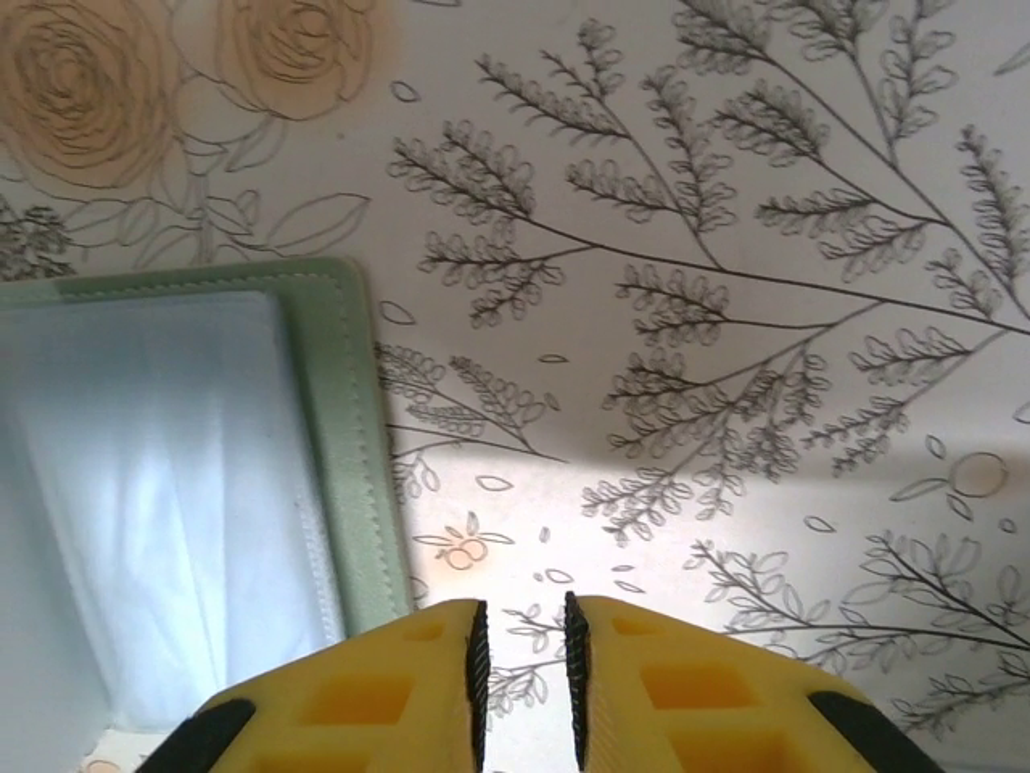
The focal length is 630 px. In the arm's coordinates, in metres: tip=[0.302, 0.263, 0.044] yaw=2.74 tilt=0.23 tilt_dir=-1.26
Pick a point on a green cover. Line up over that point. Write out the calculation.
Green cover: pixel (319, 290)
Spot straight below the gripper: (548, 527)
Gap right in the image ≈ -0.040 m
Gap up in the image ≈ 0.046 m
Image right, in the arm's axes = (cos(yaw), sin(yaw)) = (cos(2.74), sin(2.74)) = (-0.920, 0.391)
Image up, in the arm's axes = (-sin(yaw), cos(yaw)) = (-0.391, -0.920)
Move = gap right × image right + gap up × image up = -0.040 × (-0.920, 0.391) + 0.046 × (-0.391, -0.920) = (0.019, -0.058) m
New position = tip + move = (0.302, 0.263) + (0.019, -0.058) = (0.321, 0.205) m
Length of the move = √(0.019² + (-0.058)²) = 0.061 m
Lined up before the move (within 0.02 m)? 0.061 ≥ 0.02, so no
